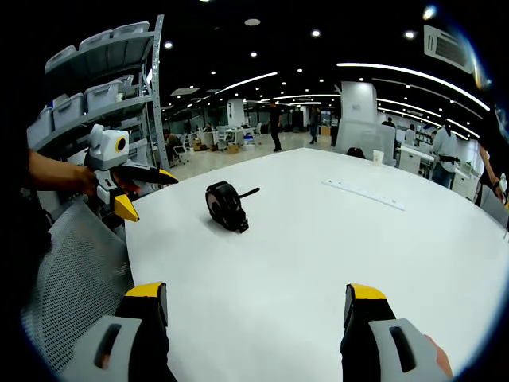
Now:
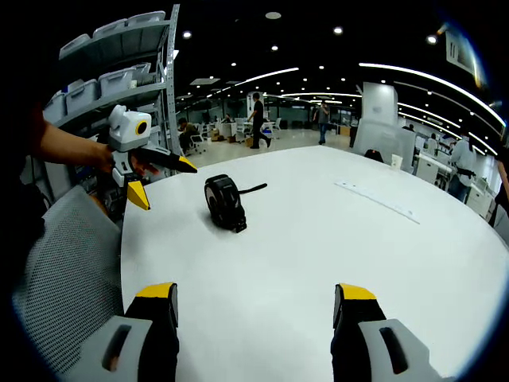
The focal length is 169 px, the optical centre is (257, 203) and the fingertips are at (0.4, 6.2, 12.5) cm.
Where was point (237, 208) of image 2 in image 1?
[238, 211]
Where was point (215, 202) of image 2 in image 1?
[219, 207]
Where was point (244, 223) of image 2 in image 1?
[246, 224]
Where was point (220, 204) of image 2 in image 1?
[224, 209]
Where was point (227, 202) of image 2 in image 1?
[230, 206]
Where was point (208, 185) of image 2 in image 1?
[210, 191]
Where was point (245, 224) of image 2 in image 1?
[247, 224]
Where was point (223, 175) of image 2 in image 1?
[222, 182]
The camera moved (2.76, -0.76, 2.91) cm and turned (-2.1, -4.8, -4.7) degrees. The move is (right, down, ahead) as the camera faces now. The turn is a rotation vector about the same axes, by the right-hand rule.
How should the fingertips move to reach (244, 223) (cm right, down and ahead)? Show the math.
Match in image 1: (246, 224)
Lens distortion: small
With the camera's turn undone = (246, 224) rotated by (2.1, 4.8, 4.7) degrees = (259, 217)
Parallax in x = 259 − 244 = 15 px
Pixels from centre = 259 − 257 = 2 px
Depth = (focal length × move right − pixels from centre × move ahead) / parallax = (169 × 2.76 − 2 × 2.91) / 15 = (466.44 − 5.82) / 15 = 460.62 / 15 = 30.7 cm
Right of the camera = (x − centre x) × depth / focal length = (244 − 257) × 30.7 / 169 = -2.4 cm
Down from the camera = (y − centre y) × depth / focal length = (223 − 203) × 30.7 / 169 = 3.6 cm
From the fingertips = (right, down, depth) − fingertips = (-2.4, 3.6, 30.7) − (0.4, 6.2, 12.5) = (-2.8, -2.6, 18.2) cm
Would closing now pinch that exact spot? no
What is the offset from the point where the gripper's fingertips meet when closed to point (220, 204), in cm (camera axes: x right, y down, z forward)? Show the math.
Match in image 1: (224, 209)
Lens distortion: small
With the camera's turn undone = (224, 209) rotated by (2.1, 4.8, 4.7) degrees = (238, 201)
Parallax in x = 238 − 220 = 18 px
Pixels from centre = 238 − 257 = -19 px
Depth = (focal length × move right − pixels from centre × move ahead) / parallax = (169 × 2.76 − (-19) × 2.91) / 18 = (466.44 − (-55.29)) / 18 = 521.73 / 18 = 29.0 cm
Right of the camera = (x − centre x) × depth / focal length = (220 − 257) × 29.0 / 169 = -6.3 cm
Down from the camera = (y − centre y) × depth / focal length = (204 − 203) × 29.0 / 169 = 0.2 cm
From the fingertips = (right, down, depth) − fingertips = (-6.3, 0.2, 29.0) − (0.4, 6.2, 12.5) = (-6.7, -6.0, 16.5) cm
Would closing now pinch that exact spot? no
